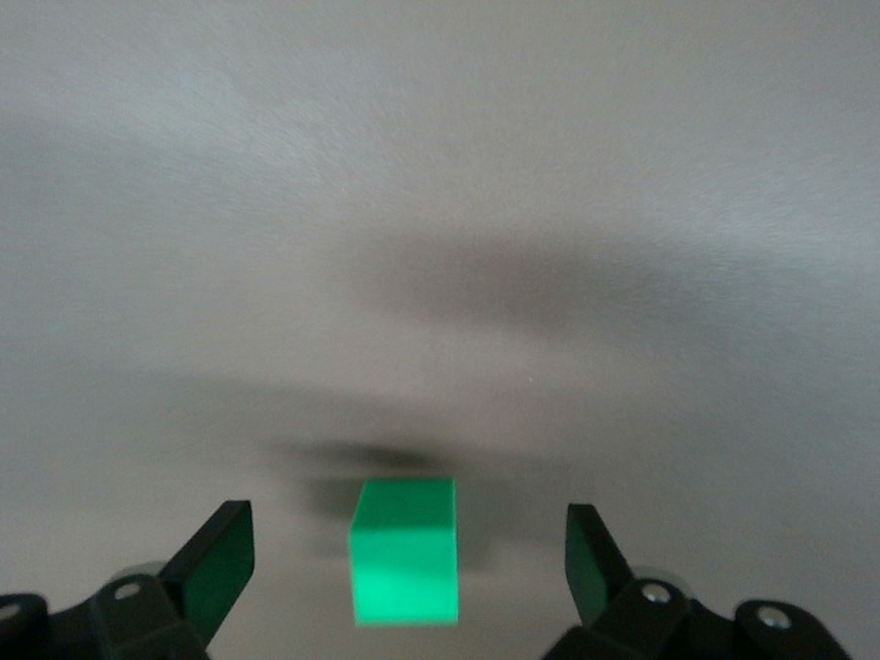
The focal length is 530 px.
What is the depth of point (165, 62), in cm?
17.0
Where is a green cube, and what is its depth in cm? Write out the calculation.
Pixel: (402, 539)
Opposite edges: (351, 553), (455, 551)
Apparent size = √((455 − 351)² + (553 − 551)²) = 104 px
Real size ≈ 2.9 cm
Depth = focal length × real size / apparent size = 530 × 2.9 / 104 = 14.8 cm
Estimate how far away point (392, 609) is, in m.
0.146
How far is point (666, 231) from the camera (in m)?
0.173
